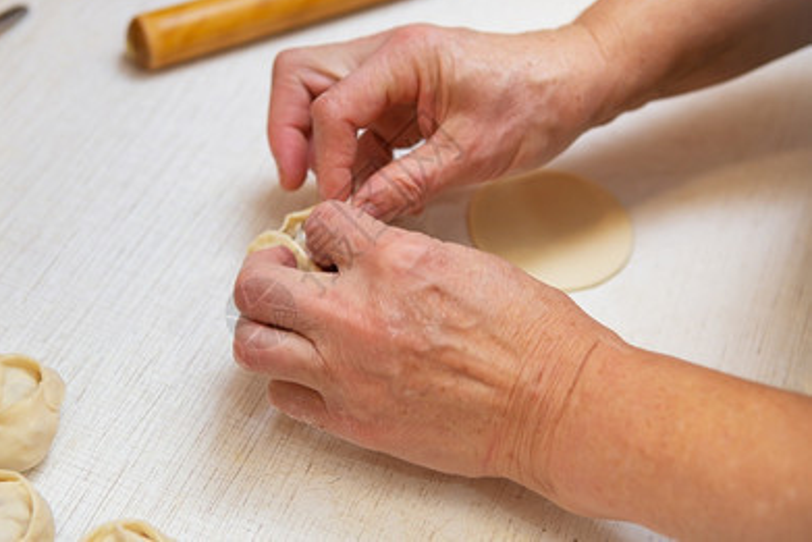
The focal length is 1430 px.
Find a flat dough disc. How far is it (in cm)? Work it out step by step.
Pixel: (553, 227)
Edge pixels: (470, 206), (630, 248)
Apparent size = √((630 - 470)² + (248 - 206)²) = 165 px
Physical size ≈ 8.3 cm
Depth = focal length × physical size / apparent size = 1430 × 8.3 / 165 = 71.9 cm
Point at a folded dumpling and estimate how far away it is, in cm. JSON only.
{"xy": [3, 414], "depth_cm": 59.2}
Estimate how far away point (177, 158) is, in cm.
74.8
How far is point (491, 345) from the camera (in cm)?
58.8
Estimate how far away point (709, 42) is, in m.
0.708
